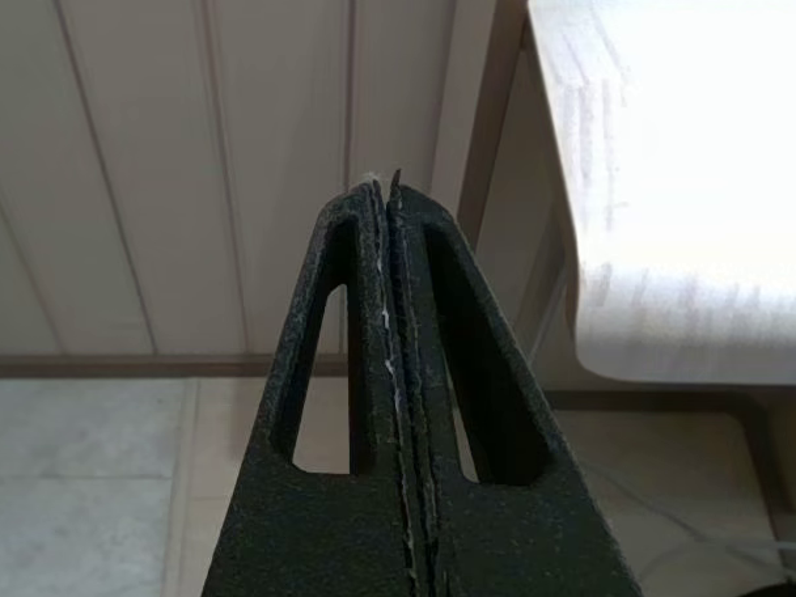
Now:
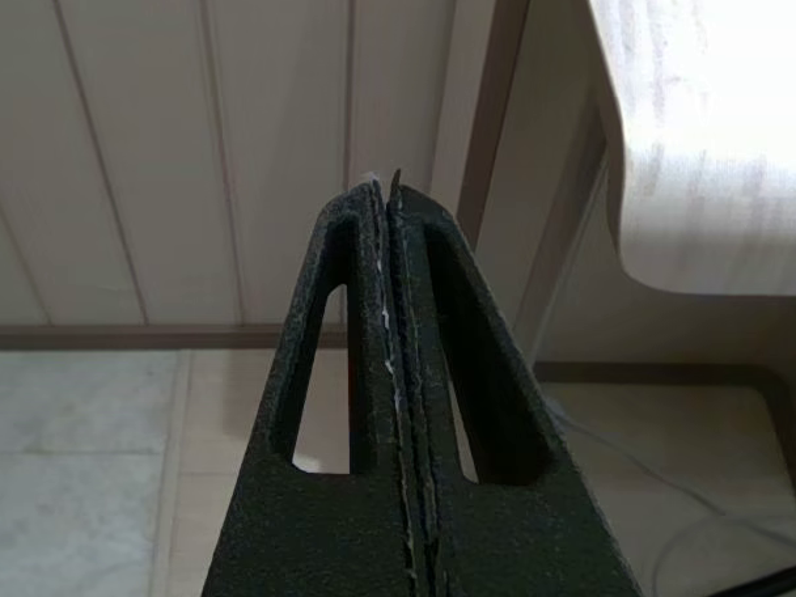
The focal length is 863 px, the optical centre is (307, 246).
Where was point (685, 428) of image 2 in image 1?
[666, 454]
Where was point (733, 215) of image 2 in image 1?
[671, 322]
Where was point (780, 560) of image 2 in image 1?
[754, 581]
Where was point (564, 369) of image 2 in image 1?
[552, 397]
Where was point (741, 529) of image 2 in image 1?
[718, 550]
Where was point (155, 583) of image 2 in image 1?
out of view
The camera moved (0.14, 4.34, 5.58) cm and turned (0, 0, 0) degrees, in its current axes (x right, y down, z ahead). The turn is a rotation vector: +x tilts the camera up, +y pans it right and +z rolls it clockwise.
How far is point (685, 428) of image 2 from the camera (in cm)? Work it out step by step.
Match in image 1: (666, 454)
Lens distortion: small
Without the rotation = (666, 454) rotated by (0, 0, 0) degrees = (666, 454)
Parallax in y = 454 - 428 = 26 px
Pixels from centre = 454 - 246 = 208 px
Depth = (focal length * move down - pixels from centre * move ahead) / parallax = (863 * 4.34 - 208 * 5.58) / 26 = (3745.42 - 1160.64) / 26 = 2584.78 / 26 = 99.4 cm
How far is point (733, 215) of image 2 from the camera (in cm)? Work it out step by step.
Match in image 1: (671, 322)
Lens distortion: small
Without the rotation = (671, 322) rotated by (0, 0, 0) degrees = (671, 322)
Parallax in y = 322 - 215 = 107 px
Pixels from centre = 322 - 246 = 76 px
Depth = (focal length * move down - pixels from centre * move ahead) / parallax = (863 * 4.34 - 76 * 5.58) / 107 = (3745.42 - 424.08) / 107 = 3321.34 / 107 = 31.0 cm
